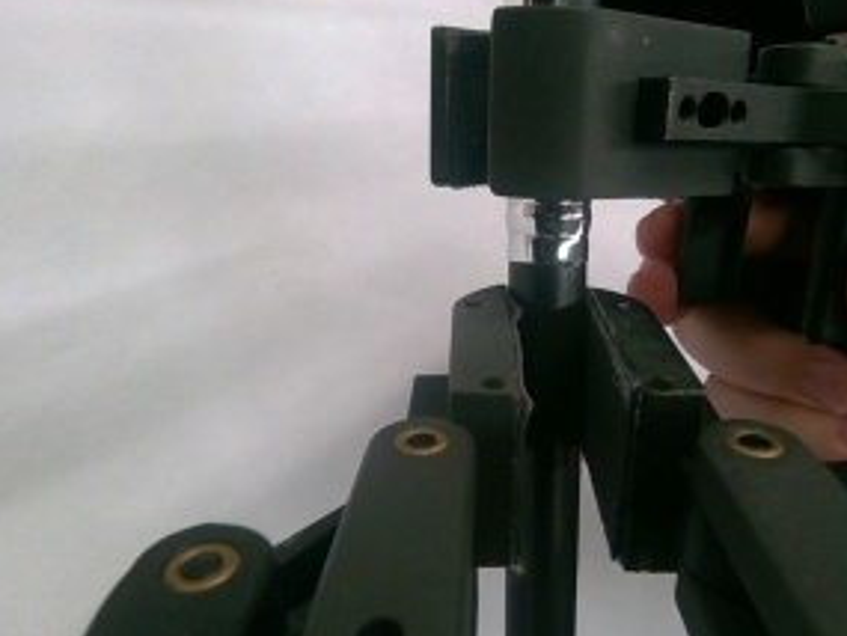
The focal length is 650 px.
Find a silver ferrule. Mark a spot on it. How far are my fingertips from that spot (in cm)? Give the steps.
Where the fingertips would meet: at (539, 350), depth ≈ 11.2 cm
Silver ferrule: at (548, 224), depth ≈ 8.5 cm
Ahead = object depth - fingertip depth = 8.5 - 11.2 = -2.7 cm
Right of the fingertips ≈ -0.1 cm
Down from the fingertips ≈ -1.7 cm
Distance = √(ahead² + right² + down²) = √((-2.7)² + (-0.1)² + (-1.7)²) = 3.2 cm
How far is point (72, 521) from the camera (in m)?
0.124
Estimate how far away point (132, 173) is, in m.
0.169
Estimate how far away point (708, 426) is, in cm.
7.6
